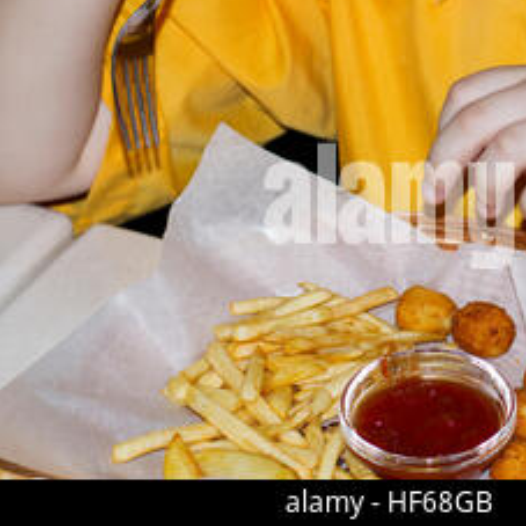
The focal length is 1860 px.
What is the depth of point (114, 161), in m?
1.041
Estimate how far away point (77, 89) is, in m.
0.999
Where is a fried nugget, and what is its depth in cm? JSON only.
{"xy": [522, 462], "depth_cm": 80.3}
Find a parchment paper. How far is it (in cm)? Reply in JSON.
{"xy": [260, 267], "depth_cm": 92.8}
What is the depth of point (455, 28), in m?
0.987
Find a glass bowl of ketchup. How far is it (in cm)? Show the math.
Position in the image: (427, 413)
Edges: (339, 415), (515, 413)
Size in the image = sqrt((515 - 339)^2 + (415 - 413)^2) = 176 px
True size ≈ 8.0 cm
Depth = focal length * true size / size in the image = 1860 * 8.0 / 176 = 84.5 cm
